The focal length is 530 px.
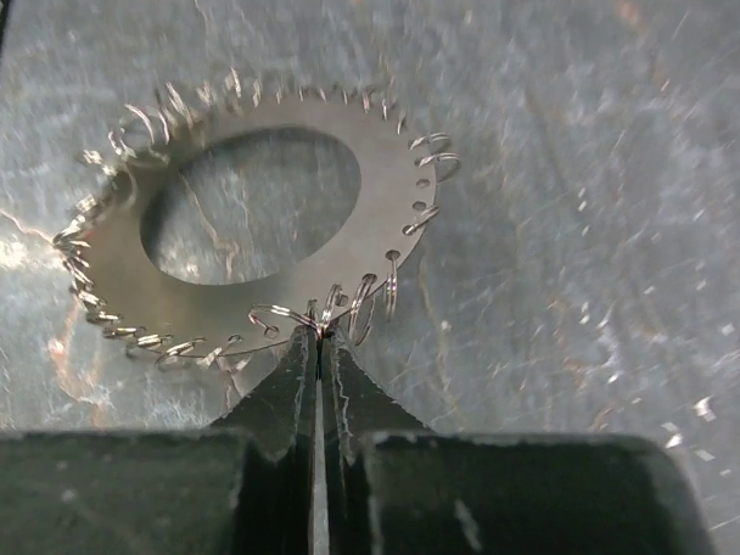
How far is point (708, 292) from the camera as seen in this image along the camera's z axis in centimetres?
29.4

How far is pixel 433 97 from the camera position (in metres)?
0.278

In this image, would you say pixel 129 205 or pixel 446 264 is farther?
pixel 446 264

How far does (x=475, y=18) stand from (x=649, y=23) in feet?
0.374

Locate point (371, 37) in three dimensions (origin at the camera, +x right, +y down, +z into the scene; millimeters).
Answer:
(0, -126, 277)

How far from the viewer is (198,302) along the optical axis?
17.8 cm

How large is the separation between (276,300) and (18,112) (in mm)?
158

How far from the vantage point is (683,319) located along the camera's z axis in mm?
286

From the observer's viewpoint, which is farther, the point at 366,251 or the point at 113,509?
the point at 366,251

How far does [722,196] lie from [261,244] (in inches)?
10.26

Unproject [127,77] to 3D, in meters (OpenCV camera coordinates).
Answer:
(-0.114, -0.094, 0.238)

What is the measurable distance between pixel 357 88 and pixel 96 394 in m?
0.189

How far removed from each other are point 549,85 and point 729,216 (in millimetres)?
125

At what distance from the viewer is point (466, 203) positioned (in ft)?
0.881

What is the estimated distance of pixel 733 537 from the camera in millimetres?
265

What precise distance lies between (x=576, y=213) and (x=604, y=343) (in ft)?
0.224

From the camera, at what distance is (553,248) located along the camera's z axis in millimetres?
275

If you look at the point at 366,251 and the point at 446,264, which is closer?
the point at 366,251

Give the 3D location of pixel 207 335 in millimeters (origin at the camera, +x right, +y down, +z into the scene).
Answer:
(-53, 19, 168)

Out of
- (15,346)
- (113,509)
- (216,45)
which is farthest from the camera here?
(216,45)

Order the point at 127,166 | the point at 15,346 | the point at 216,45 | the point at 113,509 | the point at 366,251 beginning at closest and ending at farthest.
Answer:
the point at 113,509, the point at 366,251, the point at 15,346, the point at 127,166, the point at 216,45

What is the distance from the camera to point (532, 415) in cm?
25.2

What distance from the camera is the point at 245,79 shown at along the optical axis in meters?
0.253
